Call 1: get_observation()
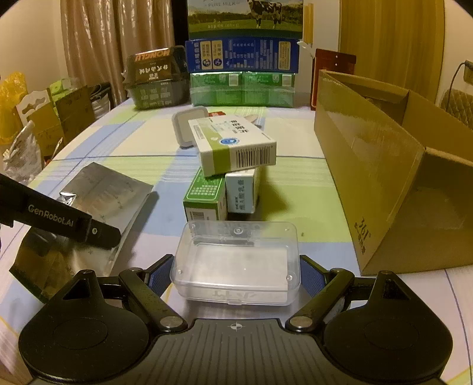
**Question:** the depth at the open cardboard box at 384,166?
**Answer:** ~0.146 meters.

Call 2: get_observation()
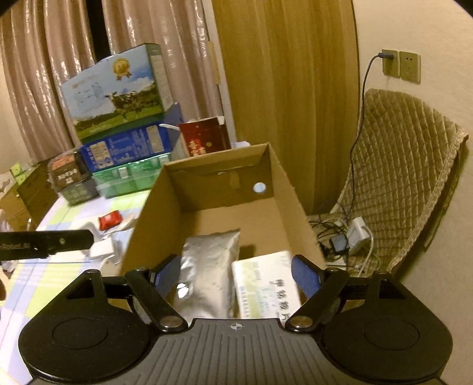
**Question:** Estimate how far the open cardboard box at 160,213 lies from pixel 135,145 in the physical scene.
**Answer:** ~0.278 meters.

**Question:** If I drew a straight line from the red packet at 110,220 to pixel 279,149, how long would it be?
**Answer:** ~0.622 meters.

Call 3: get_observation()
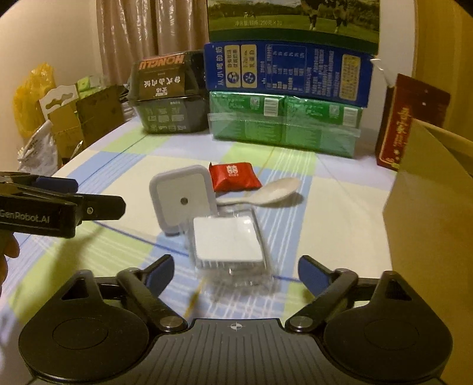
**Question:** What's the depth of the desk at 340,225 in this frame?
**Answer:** ~0.233 meters.

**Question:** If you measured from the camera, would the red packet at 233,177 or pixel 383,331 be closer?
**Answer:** Pixel 383,331.

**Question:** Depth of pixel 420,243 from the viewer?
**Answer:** ~0.130 meters.

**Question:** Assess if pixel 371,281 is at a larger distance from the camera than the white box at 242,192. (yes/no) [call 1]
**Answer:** No.

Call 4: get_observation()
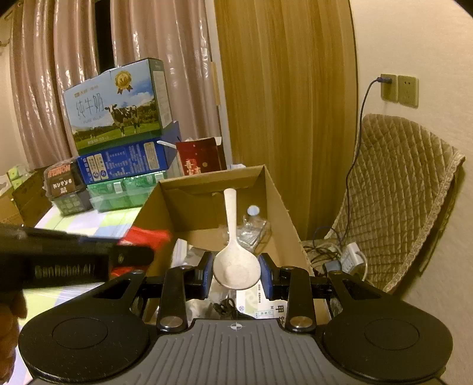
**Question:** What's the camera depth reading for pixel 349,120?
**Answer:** ~0.737 meters.

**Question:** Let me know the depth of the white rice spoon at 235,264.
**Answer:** ~0.145 meters.

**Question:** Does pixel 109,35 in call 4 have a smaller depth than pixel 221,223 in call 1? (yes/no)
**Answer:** No.

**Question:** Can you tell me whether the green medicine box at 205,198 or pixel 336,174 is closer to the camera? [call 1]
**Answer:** The green medicine box at 205,198.

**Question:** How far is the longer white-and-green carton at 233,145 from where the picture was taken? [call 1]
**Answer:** ~0.191 meters.

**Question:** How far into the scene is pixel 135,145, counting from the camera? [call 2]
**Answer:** ~0.534 meters.

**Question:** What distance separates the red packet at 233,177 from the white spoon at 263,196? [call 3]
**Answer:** ~0.046 meters.

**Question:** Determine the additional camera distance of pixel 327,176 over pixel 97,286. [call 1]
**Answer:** ~0.236 meters.

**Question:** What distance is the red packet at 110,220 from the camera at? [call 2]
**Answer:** ~0.499 meters.

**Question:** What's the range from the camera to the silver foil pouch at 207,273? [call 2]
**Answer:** ~0.296 meters.

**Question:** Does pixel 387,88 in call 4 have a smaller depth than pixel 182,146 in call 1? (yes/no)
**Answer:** No.

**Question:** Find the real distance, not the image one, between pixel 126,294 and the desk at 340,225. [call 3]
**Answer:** ~0.227 meters.

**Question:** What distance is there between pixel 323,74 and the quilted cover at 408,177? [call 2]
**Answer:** ~0.456 meters.

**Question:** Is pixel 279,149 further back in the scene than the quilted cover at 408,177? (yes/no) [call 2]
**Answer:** Yes.

